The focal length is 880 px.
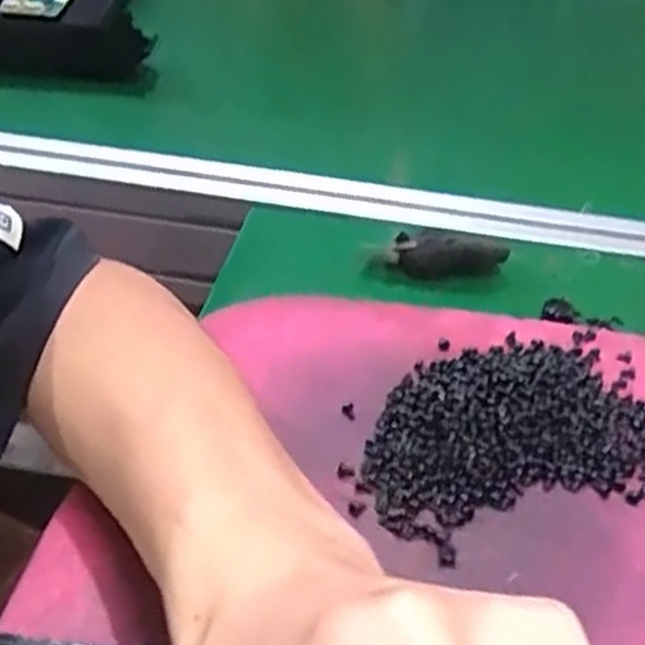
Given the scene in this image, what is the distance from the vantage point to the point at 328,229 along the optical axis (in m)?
0.48

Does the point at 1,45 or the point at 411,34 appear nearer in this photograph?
the point at 1,45

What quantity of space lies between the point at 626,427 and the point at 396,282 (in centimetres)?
14.3

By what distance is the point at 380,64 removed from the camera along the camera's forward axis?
121.5cm

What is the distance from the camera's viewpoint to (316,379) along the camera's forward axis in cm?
37.4

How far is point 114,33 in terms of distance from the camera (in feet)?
2.15

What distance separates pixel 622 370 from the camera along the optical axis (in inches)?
15.30

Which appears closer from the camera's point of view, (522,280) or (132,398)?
(132,398)

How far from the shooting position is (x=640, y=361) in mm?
393

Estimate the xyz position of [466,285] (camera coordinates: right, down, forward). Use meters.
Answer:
(0.074, -0.019, 0.449)

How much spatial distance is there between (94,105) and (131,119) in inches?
1.24

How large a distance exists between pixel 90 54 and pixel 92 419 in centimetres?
46.5

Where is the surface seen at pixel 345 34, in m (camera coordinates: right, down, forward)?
(0.032, -0.404, 1.216)

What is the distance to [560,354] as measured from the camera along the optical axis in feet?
1.26

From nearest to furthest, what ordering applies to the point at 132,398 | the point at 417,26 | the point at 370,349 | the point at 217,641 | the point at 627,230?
the point at 217,641 < the point at 132,398 < the point at 370,349 < the point at 627,230 < the point at 417,26

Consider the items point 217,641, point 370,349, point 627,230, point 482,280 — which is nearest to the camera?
point 217,641

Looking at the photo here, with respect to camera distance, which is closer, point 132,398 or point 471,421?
point 132,398

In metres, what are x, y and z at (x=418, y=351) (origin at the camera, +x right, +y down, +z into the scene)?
(0.042, 0.013, 0.386)

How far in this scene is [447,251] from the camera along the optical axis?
1.457 ft

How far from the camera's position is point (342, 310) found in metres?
0.41

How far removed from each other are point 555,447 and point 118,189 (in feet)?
1.02

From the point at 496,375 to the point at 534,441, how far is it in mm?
33

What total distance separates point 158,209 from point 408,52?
746 millimetres
